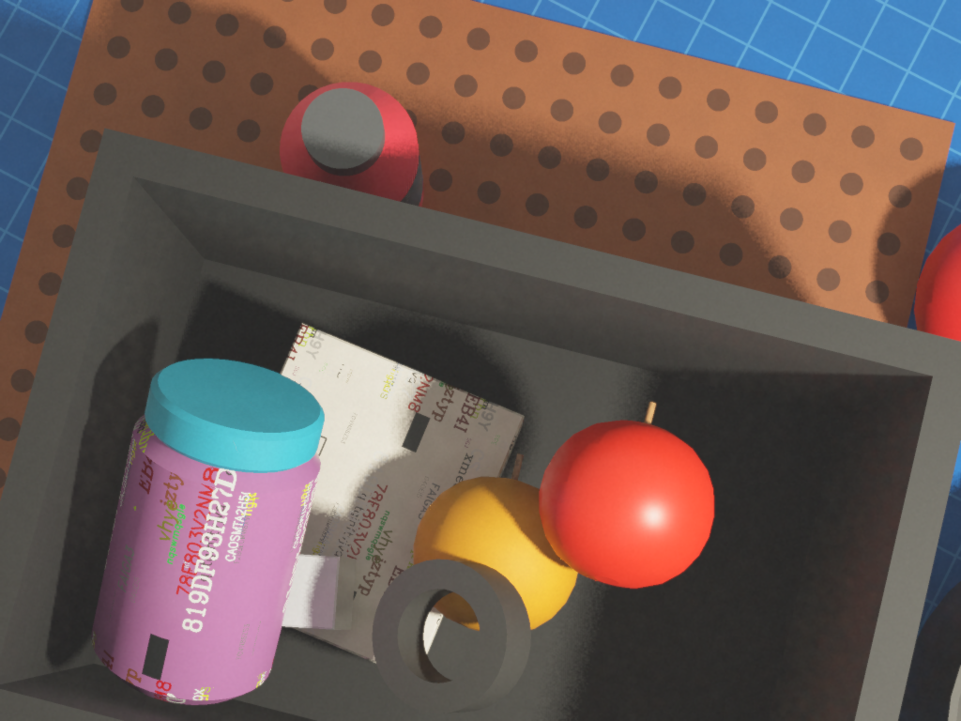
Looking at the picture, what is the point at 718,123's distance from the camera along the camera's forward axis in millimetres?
814

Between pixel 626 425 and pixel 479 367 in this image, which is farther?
pixel 479 367

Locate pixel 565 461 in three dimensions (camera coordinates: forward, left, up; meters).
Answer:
(0.655, -0.029, -0.034)

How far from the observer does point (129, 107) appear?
0.815 m

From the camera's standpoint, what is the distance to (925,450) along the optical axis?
62.8 cm

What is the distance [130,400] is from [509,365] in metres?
0.162

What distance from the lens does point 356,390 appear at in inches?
29.06

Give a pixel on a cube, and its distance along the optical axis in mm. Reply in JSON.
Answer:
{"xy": [321, 593], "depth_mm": 700}

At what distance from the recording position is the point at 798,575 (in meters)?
0.790

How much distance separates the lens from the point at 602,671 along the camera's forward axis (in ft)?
2.577

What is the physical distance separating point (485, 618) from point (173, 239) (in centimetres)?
19.6

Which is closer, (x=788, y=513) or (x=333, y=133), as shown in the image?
(x=333, y=133)

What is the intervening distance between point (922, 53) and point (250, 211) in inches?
12.87

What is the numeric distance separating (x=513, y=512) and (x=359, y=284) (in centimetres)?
13.1

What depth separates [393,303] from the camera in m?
0.793

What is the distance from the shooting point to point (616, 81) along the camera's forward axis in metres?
0.816

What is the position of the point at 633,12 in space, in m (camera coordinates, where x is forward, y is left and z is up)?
(0.822, -0.066, 0.149)

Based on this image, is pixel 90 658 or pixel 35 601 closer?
pixel 35 601
